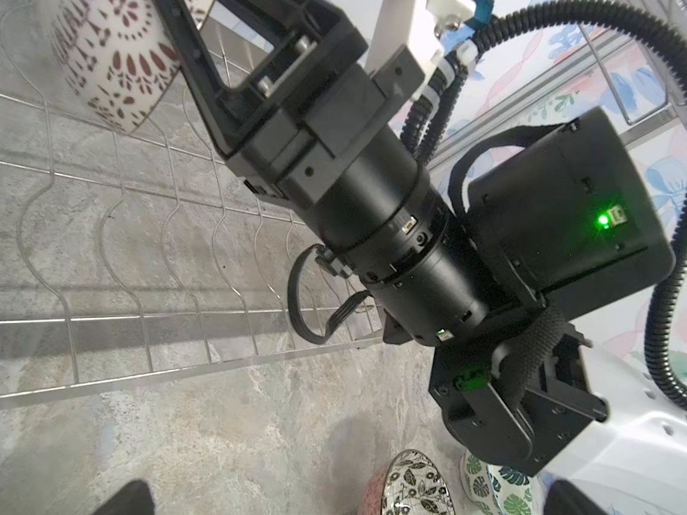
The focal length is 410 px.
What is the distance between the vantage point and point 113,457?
240 millimetres

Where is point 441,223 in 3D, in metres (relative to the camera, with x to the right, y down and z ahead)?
(0.045, -0.014, 0.187)

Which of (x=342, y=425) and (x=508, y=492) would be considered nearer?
(x=342, y=425)

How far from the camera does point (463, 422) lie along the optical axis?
0.658ft

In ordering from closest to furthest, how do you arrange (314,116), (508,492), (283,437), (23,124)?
(314,116), (23,124), (283,437), (508,492)

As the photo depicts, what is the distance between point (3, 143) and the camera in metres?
0.263

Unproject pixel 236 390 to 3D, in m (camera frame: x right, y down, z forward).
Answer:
(-0.084, 0.098, 0.319)

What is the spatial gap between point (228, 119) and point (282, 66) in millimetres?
28

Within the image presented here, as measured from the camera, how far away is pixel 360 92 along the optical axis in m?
0.140

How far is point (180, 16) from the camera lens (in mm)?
154

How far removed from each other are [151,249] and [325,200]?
19.9 centimetres

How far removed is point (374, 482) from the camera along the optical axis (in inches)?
13.21

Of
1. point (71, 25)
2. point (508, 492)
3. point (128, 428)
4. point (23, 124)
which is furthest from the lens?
point (508, 492)

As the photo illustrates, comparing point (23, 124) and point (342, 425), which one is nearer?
point (23, 124)

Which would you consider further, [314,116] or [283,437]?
[283,437]

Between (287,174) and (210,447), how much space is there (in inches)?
8.85

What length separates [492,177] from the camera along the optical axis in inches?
6.91

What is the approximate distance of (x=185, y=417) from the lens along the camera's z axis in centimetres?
28.1

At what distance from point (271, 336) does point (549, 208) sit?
27.0cm

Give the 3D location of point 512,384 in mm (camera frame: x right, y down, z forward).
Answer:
(80, 56, 188)

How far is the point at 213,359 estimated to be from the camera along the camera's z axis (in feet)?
1.031

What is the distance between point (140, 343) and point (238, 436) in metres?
0.096

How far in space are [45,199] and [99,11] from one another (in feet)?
0.533
